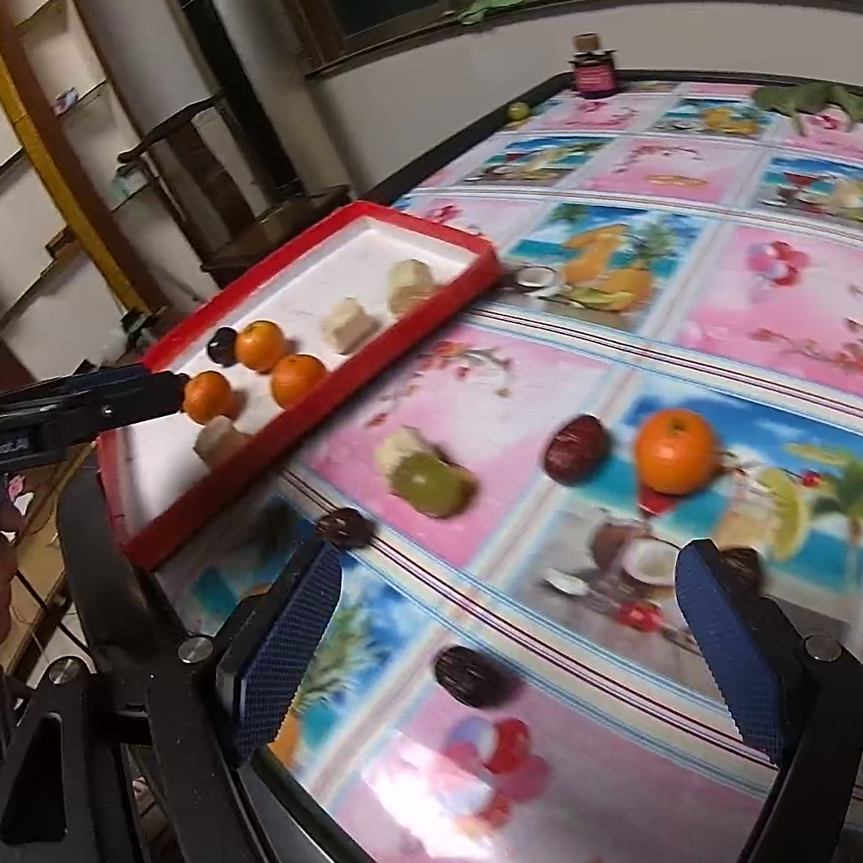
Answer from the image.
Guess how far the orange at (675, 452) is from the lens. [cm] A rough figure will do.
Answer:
~18 centimetres
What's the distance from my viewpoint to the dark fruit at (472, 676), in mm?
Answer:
~156 millimetres
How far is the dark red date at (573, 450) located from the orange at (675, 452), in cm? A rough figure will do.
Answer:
~4 centimetres
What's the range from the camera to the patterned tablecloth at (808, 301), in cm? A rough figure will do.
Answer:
~24 centimetres
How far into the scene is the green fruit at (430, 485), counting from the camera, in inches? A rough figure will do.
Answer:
~8 inches
